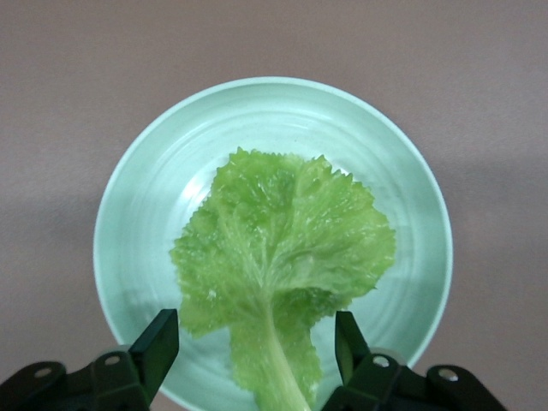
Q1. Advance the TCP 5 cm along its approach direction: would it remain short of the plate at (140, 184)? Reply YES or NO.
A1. NO

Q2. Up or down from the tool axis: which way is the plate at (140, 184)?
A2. up

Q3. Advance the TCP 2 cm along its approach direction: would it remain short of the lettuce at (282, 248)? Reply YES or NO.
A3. NO

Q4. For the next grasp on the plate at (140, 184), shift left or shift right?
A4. left

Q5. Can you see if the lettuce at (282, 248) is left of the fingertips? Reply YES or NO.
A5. NO

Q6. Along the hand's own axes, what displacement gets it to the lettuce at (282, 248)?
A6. right by 1.4 cm, up by 4.1 cm, forward by 1.0 cm

